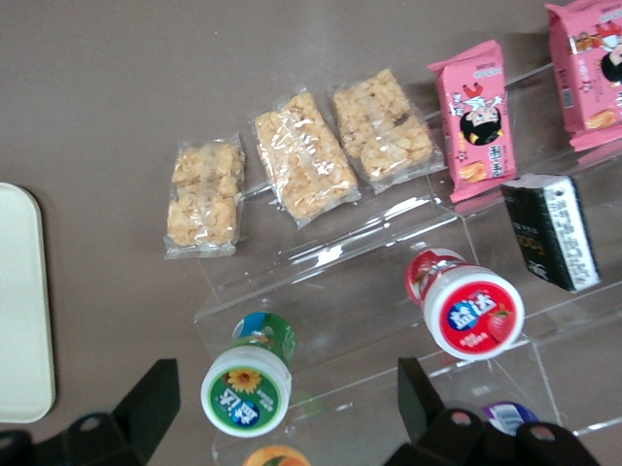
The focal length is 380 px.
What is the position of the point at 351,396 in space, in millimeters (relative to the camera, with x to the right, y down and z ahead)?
(40, 180, 411)

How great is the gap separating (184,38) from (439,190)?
293mm

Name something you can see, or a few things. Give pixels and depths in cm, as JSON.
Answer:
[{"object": "green gum", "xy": [246, 389], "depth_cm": 23.0}]

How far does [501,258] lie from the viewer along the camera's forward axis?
377 mm

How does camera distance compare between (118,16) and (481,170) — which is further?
(118,16)

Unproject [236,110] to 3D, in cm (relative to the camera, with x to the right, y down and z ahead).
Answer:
(-7.8, -12.3, 37.1)

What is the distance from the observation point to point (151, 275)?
1.307ft

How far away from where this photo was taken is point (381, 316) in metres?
0.395

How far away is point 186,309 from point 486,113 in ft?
1.133

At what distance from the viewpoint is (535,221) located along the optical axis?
0.817ft

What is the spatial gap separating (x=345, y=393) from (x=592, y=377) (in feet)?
0.869

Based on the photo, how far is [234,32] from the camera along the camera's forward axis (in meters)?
0.360

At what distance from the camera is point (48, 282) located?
0.404 metres

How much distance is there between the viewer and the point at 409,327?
1.299 feet

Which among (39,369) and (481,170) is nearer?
(481,170)

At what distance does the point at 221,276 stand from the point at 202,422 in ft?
0.571

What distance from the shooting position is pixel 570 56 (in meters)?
0.296
